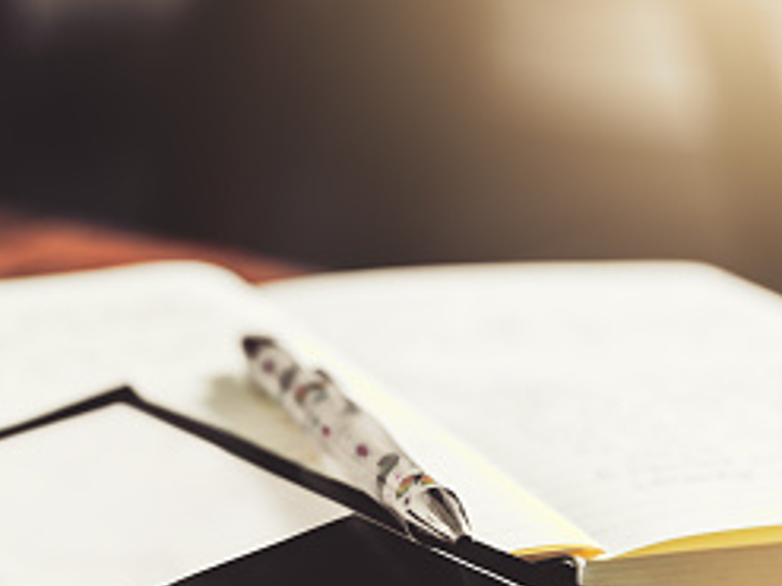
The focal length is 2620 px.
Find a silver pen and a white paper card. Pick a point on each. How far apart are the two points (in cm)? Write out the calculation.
Silver pen: pixel (356, 441), depth ≈ 59.0 cm
White paper card: pixel (64, 521), depth ≈ 55.2 cm
Gap in the image plane ≈ 6.5 cm
Depth gap = 59.0 - 55.2 = 3.8 cm
Total distance = √(gap in the image plane² + depth gap²) = √(6.5² + 3.8²) = 7.5 cm
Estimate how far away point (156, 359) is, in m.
0.68
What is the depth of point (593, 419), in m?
0.64
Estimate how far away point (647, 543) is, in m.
0.55
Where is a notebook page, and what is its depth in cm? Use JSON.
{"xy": [71, 359], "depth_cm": 68.0}
